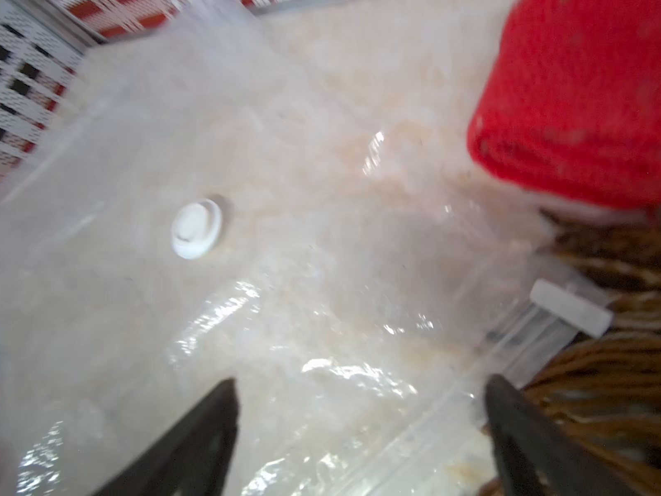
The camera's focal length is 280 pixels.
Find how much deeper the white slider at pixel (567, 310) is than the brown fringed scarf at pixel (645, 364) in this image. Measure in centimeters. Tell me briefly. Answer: 2.5cm farther.
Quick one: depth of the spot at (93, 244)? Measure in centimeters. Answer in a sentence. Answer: I'd estimate 34.8cm.
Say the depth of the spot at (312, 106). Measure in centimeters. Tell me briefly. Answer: About 26.8cm.
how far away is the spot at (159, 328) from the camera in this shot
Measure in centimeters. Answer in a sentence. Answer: It's about 26.6cm away.
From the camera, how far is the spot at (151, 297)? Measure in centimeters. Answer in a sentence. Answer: The spot at (151, 297) sits about 28.2cm away.
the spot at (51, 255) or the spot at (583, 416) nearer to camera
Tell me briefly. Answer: The spot at (583, 416), by the look of it.
